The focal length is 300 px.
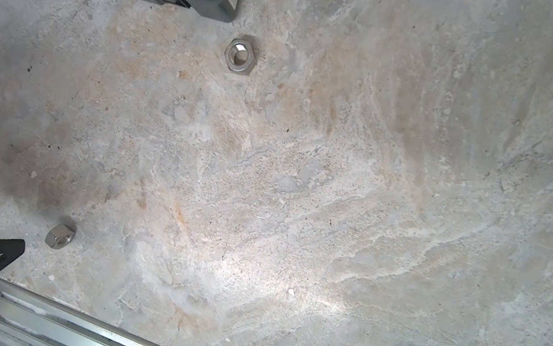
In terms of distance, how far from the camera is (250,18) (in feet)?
0.897

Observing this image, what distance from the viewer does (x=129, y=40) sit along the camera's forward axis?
295mm

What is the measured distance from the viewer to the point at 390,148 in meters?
0.254

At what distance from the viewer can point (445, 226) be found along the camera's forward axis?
0.811 feet

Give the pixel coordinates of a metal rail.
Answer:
(106, 341)

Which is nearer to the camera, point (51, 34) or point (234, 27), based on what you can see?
point (234, 27)

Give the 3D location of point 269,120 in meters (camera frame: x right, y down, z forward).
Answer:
(-0.008, -0.041, 0.272)

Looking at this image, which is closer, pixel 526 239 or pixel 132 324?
pixel 526 239

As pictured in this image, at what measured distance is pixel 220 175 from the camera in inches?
11.07

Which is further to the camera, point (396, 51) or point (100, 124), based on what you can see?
point (100, 124)

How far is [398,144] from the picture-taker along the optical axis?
0.831 feet

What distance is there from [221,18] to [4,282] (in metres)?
0.379

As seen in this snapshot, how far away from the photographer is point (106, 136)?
0.991 feet

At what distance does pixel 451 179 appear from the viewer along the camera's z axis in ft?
0.808

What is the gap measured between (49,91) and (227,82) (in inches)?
7.73

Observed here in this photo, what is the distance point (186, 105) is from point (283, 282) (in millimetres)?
179

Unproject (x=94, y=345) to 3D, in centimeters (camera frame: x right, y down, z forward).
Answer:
(-20.8, 18.3, 30.9)

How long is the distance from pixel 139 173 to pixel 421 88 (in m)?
0.262
